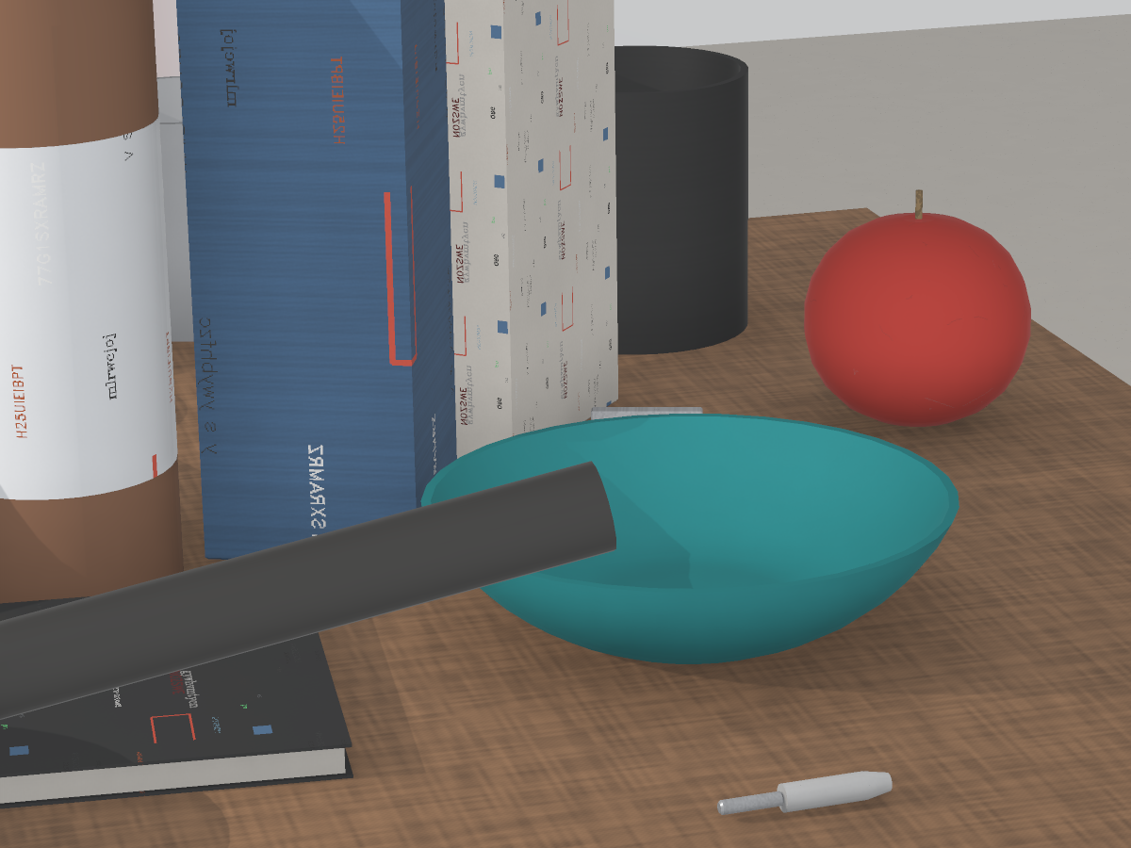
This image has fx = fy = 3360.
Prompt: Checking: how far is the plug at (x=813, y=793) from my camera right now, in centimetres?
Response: Around 89.5 centimeters

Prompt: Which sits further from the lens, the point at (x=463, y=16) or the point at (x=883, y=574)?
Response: The point at (x=463, y=16)

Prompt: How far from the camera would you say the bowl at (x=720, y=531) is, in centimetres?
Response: Around 107.8 centimeters

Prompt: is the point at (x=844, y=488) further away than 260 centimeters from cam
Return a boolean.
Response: False

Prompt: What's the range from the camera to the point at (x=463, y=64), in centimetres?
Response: Around 113.2 centimeters

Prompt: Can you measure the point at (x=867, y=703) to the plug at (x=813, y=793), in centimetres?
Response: Around 7.7 centimeters

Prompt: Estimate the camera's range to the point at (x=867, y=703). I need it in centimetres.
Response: Around 96.7 centimeters

